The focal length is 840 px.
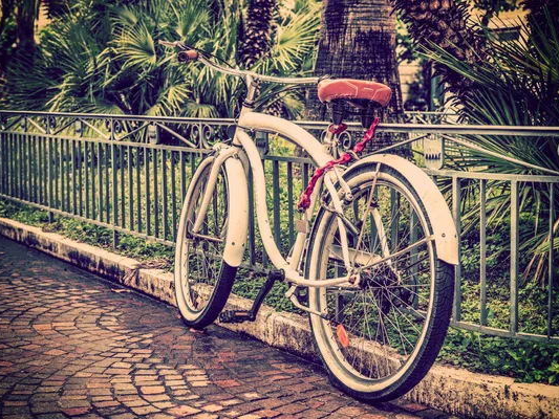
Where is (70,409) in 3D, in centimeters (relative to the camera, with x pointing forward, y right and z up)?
(386, -96, -91)

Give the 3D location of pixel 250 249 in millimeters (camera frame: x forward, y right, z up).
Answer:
(5652, -197, -271)

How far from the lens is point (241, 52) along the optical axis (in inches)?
507

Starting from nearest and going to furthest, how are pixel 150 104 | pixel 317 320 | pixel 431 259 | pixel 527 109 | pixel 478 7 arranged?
pixel 431 259 → pixel 317 320 → pixel 527 109 → pixel 478 7 → pixel 150 104

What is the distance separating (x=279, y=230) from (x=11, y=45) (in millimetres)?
20681

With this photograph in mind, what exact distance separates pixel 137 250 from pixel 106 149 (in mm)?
965

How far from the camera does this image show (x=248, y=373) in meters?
4.48

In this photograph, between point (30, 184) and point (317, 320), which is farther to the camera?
point (30, 184)

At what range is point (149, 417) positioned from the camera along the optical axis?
149 inches

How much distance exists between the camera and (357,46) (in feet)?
23.9

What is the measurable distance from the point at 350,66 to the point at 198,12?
5.10 meters

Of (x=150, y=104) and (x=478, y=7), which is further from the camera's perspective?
(x=150, y=104)

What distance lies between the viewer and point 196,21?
11847 millimetres

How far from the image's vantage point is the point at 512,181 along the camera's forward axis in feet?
13.0

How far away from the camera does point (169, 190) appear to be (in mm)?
8191

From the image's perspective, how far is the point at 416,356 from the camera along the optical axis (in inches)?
145

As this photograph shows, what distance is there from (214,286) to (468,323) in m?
1.65

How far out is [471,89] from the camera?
597cm

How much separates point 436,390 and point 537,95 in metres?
2.43

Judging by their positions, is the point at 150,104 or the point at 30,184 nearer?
the point at 30,184

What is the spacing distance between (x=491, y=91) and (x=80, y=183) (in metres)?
3.97

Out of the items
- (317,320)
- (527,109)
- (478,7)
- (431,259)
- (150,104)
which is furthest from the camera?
(150,104)

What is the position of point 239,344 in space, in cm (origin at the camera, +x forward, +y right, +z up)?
(507, -24, -81)
